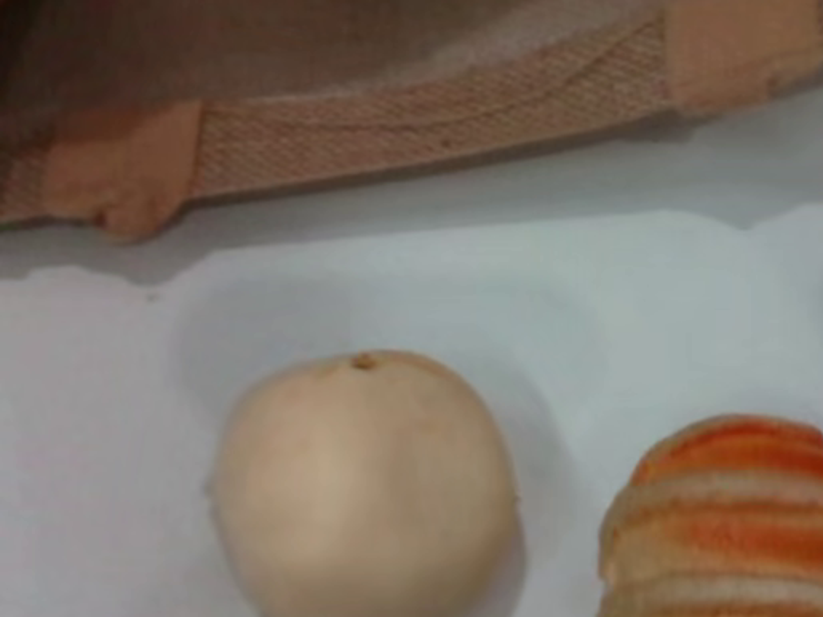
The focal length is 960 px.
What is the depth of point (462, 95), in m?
0.27
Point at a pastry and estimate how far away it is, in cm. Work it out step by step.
Position in the image: (363, 497)
Edges: (223, 545), (507, 451)
Size in pixels = √((507 − 223)² + (545 − 451)²) = 299 px
Actual size ≈ 6.1 cm
Depth = focal length × actual size / size in pixels = 960 × 6.1 / 299 = 19.6 cm
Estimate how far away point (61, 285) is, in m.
0.27
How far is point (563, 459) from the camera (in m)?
0.24
